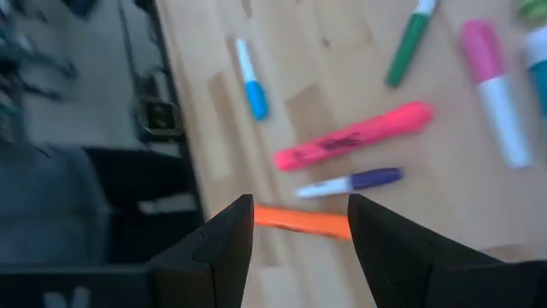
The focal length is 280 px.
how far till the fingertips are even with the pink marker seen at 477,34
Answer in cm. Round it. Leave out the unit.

7

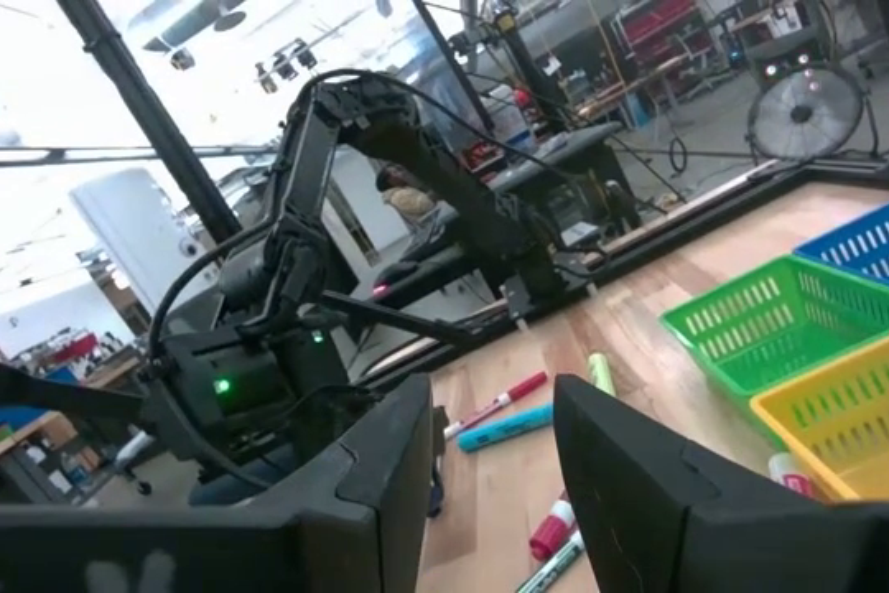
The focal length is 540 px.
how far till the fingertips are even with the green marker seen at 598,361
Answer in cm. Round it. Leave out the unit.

37

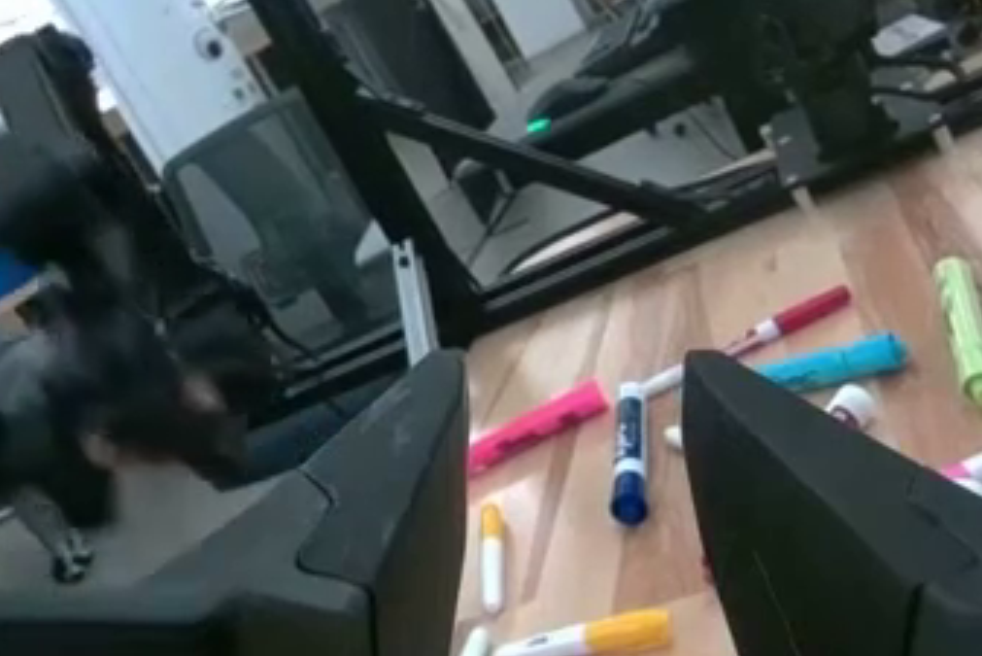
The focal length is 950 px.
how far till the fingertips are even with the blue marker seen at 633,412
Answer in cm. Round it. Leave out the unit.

37

